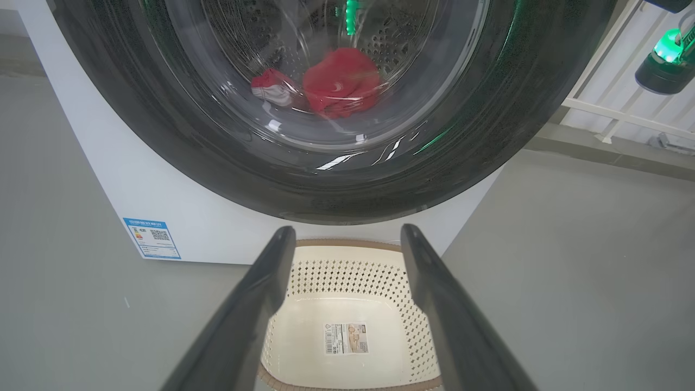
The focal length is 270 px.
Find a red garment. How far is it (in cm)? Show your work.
Location: (341, 82)
Endpoints: (306, 98), (376, 68)
Span in pixels = √((376 − 306)² + (98 − 68)²) = 76 px
Physical span ≈ 11.1 cm
Depth = focal length × physical span ÷ span in pixels = 270 × 11.1 ÷ 76 = 39.4 cm
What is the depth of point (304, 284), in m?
0.535
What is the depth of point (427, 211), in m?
0.468
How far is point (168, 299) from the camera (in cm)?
49.4
